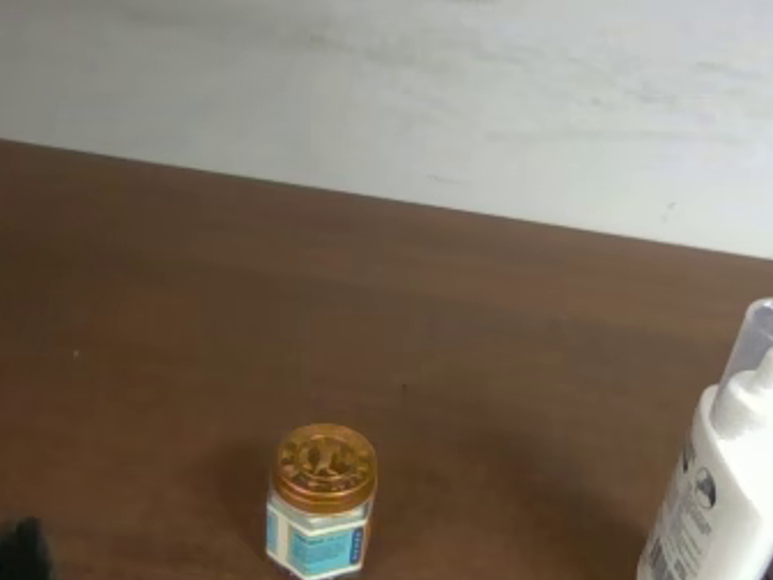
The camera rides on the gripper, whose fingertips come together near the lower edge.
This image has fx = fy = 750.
**Question:** What side-to-side motion aligns the claw with the bottle at (735, 493)? Use inches. Write numbers in words.
**Answer:** Right: four inches

**Question:** How far does the TCP still need to travel forward to reach the level of the small gold-lidded jar at (325, 472)? Use inches. Write numbers in words.
**Answer:** Six inches

**Question:** How much more forward travel do the fingers need to be level with the bottle at (735, 493)? Use inches. Write numbers in words.
**Answer:** Four inches

